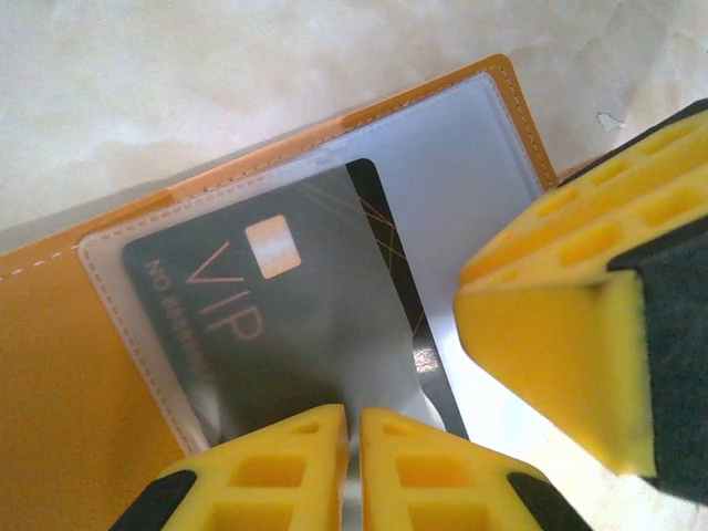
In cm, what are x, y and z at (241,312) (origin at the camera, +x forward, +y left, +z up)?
(8.9, 2.1, -0.9)

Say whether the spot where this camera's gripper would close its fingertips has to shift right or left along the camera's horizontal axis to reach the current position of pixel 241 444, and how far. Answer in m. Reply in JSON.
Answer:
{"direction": "left", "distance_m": 0.018}

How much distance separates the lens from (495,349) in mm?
83

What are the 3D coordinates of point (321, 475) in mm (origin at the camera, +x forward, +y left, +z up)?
(63, 4, -30)

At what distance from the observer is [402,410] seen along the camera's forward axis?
0.104 m

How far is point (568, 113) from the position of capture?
14.6cm

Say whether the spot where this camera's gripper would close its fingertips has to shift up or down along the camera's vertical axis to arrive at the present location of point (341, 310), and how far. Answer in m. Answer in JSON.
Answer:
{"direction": "up", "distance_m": 0.025}

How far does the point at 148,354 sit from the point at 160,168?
1.44 inches

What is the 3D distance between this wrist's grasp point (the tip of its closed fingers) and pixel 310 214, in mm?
47

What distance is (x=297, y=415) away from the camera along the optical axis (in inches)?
3.33

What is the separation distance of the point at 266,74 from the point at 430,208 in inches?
2.01

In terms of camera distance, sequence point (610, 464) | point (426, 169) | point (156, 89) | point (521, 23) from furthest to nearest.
1. point (521, 23)
2. point (426, 169)
3. point (156, 89)
4. point (610, 464)

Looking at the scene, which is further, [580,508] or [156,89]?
[580,508]

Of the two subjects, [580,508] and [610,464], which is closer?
[610,464]

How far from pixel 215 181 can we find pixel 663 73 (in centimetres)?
18.8

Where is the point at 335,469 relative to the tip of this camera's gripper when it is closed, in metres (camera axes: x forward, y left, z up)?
(-0.025, 0.003, 0.002)

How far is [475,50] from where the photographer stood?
12.8 centimetres

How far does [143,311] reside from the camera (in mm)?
81

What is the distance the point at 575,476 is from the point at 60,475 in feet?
0.467

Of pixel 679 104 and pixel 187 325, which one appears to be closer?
pixel 187 325

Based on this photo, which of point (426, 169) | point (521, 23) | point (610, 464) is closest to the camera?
point (610, 464)

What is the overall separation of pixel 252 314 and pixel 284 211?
2.3 centimetres

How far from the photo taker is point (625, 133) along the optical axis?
16.1 cm

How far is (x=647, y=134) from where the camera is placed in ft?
0.328

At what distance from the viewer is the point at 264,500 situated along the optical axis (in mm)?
58

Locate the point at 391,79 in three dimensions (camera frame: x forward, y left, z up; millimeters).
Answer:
(114, -12, 50)

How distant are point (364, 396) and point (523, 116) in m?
0.096
